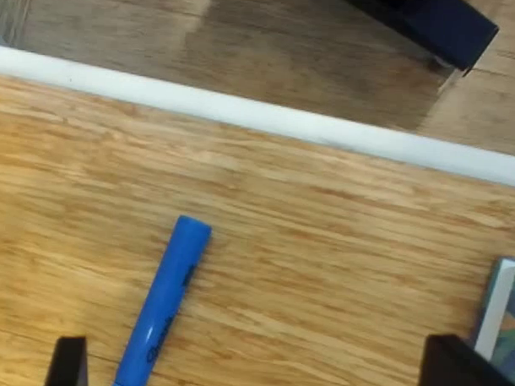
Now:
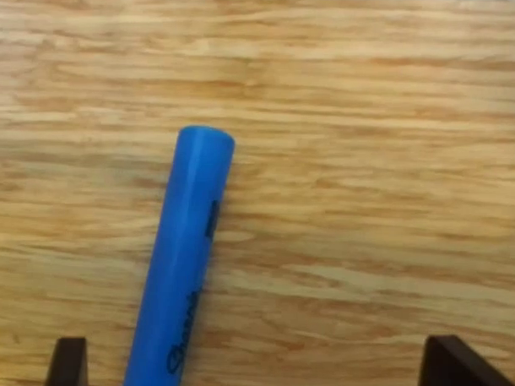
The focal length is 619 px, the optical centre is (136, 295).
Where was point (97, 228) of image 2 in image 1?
[120, 262]
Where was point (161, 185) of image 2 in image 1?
[164, 242]
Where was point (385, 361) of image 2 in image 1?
[275, 374]
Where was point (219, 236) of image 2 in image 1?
[193, 282]
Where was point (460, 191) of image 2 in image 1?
[343, 281]
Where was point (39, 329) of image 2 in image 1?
[76, 318]
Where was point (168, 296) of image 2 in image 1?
[154, 317]
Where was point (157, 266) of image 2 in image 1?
[151, 298]
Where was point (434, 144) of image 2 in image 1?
[335, 248]
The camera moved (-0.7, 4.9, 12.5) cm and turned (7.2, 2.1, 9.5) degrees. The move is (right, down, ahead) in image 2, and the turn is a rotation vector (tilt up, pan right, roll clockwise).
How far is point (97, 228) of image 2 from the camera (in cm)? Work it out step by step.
In image 1: (120, 262)
Lens distortion: small
Without the rotation = (120, 262) rotated by (-7.2, -2.1, -9.5) degrees = (99, 345)
Disparity in y = 345 − 228 = 117 px
Pixels from centre = 345 − 295 = 50 px
Depth = (focal length × move down − pixels from centre × move ahead) / disparity = (619 × 4.9 − 50 × 12.5) / 117 = (3033.1 − 625) / 117 = 2408.1 / 117 = 20.6 cm
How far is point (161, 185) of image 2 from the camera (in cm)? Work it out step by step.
In image 1: (164, 242)
Lens distortion: small
Without the rotation = (164, 242) rotated by (-7.2, -2.1, -9.5) degrees = (139, 318)
Disparity in y = 318 − 185 = 133 px
Pixels from centre = 318 − 295 = 23 px
Depth = (focal length × move down − pixels from centre × move ahead) / disparity = (619 × 4.9 − 23 × 12.5) / 133 = (3033.1 − 287.5) / 133 = 2745.6 / 133 = 20.6 cm
